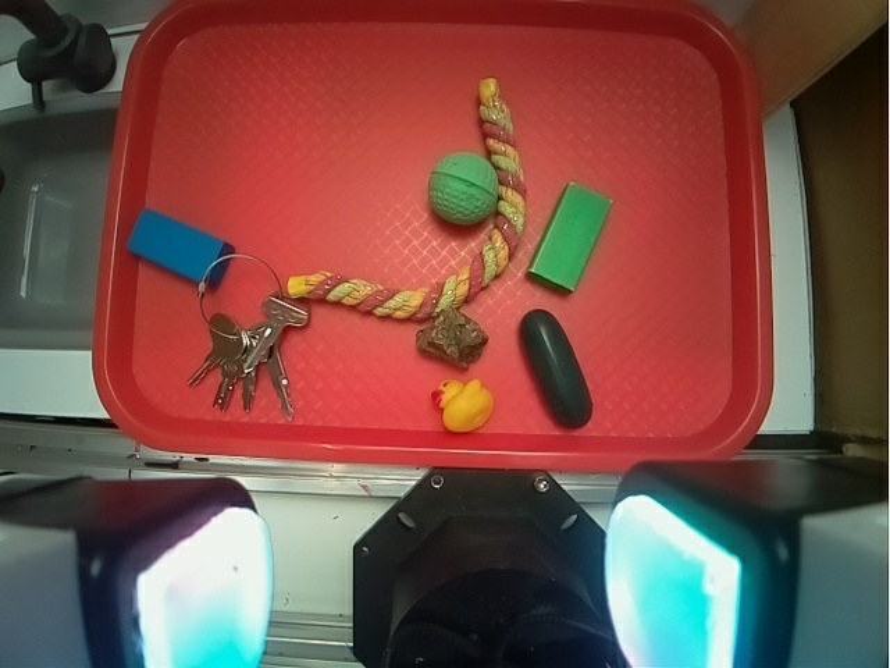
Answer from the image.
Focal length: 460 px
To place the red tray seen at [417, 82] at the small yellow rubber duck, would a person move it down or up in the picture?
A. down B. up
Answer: A
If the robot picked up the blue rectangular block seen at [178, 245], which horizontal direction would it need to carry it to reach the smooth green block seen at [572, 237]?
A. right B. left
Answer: A
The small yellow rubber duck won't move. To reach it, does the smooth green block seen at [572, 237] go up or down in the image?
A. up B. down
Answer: B
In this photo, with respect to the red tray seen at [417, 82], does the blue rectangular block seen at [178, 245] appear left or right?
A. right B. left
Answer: B
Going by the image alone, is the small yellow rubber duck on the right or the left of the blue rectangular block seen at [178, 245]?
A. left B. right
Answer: B
